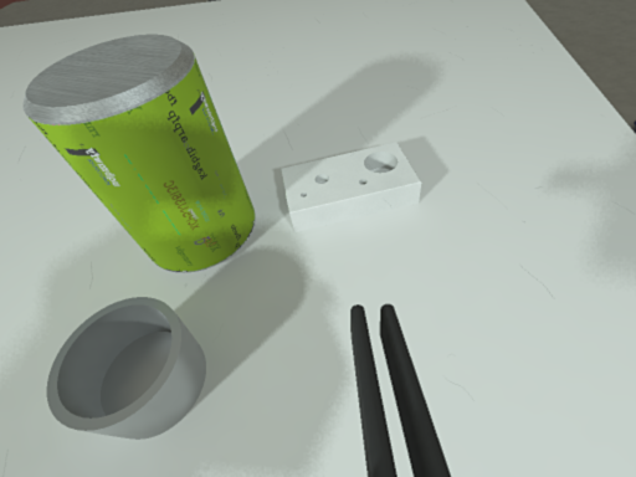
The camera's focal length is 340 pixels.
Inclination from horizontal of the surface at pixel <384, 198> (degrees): 89
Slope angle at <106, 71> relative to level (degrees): 0
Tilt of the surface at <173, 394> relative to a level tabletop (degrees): 86
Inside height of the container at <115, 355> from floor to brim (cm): 2.6
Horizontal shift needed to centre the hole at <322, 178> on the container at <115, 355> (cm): 14.6
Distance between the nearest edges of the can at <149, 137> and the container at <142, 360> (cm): 3.3
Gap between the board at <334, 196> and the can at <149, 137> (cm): 2.3
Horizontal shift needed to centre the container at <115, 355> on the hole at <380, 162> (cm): 18.0
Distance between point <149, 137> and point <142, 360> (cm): 10.7
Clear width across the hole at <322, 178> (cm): 1.0
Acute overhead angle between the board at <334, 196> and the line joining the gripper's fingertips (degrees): 11
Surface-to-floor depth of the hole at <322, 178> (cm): 0.6
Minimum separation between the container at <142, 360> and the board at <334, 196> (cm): 8.5
